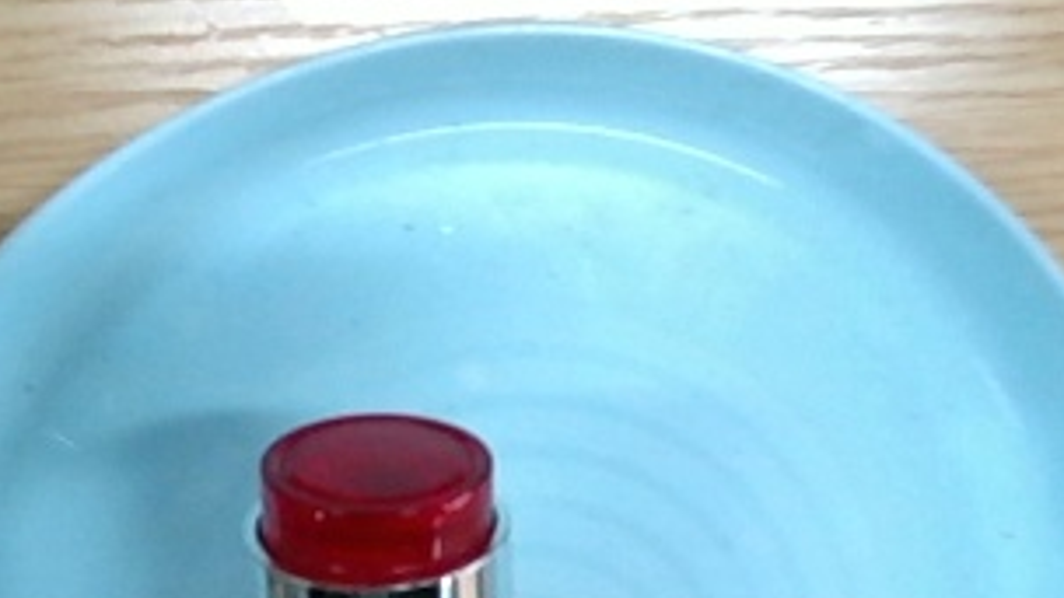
the red button_width: 2 centimeters
foreground pick, the red button vs the plate: The red button
